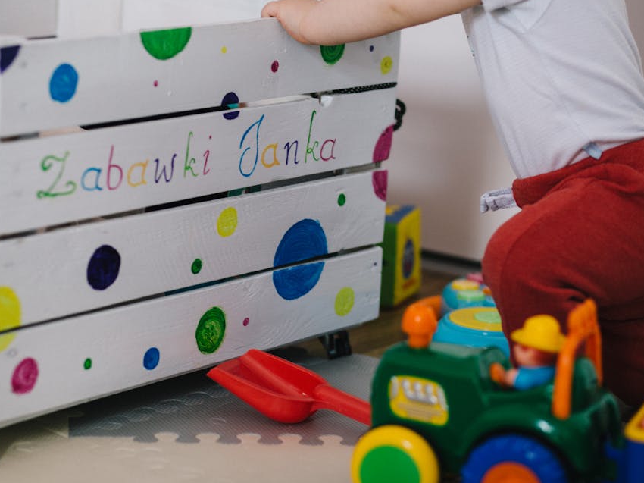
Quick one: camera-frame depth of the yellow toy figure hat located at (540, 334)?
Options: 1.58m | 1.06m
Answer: 1.58m
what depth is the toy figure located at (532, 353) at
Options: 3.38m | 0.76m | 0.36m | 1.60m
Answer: 1.60m
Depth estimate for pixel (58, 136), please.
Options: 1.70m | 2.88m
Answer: 1.70m
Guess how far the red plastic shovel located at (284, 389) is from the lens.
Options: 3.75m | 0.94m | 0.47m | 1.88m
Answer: 1.88m
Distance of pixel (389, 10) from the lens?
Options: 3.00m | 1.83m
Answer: 1.83m
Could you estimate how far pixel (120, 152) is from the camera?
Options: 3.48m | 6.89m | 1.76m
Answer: 1.76m
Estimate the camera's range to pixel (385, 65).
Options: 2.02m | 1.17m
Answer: 2.02m
